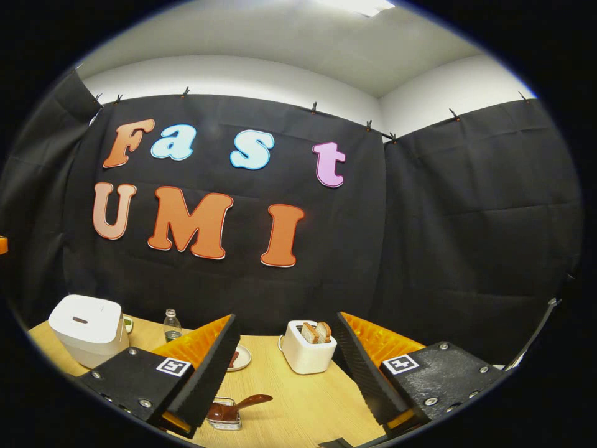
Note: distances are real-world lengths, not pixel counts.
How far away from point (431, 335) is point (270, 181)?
1072 mm

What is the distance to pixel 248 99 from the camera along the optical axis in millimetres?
862

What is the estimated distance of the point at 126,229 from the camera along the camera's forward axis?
654mm

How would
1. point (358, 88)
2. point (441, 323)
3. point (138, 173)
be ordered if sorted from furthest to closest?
point (358, 88) → point (138, 173) → point (441, 323)

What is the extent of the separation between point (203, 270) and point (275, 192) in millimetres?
506

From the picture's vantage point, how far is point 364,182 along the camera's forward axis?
103.7 cm

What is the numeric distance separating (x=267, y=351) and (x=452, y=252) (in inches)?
34.60

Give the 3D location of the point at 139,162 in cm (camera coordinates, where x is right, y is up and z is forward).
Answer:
(-74.4, 34.2, 67.5)

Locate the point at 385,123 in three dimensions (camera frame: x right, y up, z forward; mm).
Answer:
(847, 1093, 1558)

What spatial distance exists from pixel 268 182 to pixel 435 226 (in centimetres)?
80.7

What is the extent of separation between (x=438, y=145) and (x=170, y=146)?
4.434ft

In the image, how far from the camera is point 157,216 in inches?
27.79

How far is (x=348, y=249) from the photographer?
3.229 ft

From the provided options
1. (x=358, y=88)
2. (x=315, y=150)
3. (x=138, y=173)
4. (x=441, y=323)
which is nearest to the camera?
(x=441, y=323)

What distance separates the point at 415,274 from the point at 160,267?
3.795 feet

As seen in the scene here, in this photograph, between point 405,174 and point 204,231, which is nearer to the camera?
point 204,231

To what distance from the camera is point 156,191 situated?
704 mm

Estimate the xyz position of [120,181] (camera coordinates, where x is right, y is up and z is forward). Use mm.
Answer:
(-837, 240, 641)

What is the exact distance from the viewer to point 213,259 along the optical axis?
784 millimetres

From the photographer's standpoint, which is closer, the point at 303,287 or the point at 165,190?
the point at 165,190

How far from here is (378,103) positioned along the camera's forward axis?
1.632 metres

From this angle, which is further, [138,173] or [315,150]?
[315,150]

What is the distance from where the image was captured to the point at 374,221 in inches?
40.93
